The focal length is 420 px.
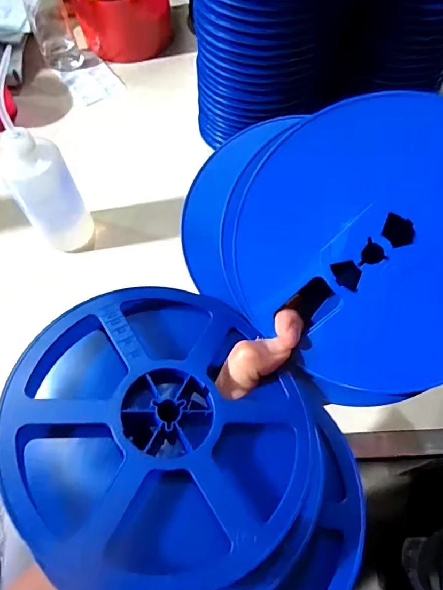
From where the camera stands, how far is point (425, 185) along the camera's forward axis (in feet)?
0.74

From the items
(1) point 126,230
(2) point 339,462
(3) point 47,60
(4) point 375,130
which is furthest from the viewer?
(3) point 47,60

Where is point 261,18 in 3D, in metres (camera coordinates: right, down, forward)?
(0.049, -0.336, 0.511)

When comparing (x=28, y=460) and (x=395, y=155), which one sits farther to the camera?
(x=395, y=155)

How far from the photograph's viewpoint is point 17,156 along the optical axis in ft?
1.46

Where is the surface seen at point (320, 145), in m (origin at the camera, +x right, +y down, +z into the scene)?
(0.058, -0.087, 0.244)

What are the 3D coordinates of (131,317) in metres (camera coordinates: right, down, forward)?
(-0.057, 0.015, 0.267)

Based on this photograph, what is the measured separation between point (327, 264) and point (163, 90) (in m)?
0.60

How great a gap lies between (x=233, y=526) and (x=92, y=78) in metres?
0.78

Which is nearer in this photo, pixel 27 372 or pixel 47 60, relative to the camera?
pixel 27 372

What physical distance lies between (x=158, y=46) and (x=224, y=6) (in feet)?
1.11

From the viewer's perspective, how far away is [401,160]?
227mm

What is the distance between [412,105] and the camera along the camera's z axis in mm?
215

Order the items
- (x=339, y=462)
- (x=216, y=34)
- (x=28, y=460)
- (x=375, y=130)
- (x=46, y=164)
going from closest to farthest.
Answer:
(x=28, y=460)
(x=375, y=130)
(x=339, y=462)
(x=46, y=164)
(x=216, y=34)

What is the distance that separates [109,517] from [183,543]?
0.127 ft

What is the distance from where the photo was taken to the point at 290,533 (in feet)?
0.73

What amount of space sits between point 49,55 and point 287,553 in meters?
0.87

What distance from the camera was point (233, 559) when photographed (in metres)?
0.20

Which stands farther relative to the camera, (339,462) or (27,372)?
(339,462)

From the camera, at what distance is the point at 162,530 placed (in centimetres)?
20.4

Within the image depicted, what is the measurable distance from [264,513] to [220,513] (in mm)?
24

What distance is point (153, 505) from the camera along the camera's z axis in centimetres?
20.8

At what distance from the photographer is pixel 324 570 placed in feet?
0.79
